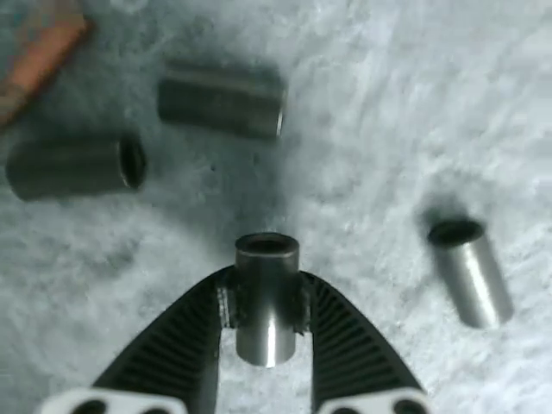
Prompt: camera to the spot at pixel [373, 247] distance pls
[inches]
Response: 5.2 in

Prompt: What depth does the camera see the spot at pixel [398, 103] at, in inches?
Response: 4.7 in

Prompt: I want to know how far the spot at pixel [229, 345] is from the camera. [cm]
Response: 14.3 cm

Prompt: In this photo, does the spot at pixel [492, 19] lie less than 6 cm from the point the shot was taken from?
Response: No

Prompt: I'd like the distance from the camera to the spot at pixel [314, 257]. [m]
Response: 0.134 m

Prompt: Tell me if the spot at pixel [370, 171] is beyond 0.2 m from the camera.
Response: No

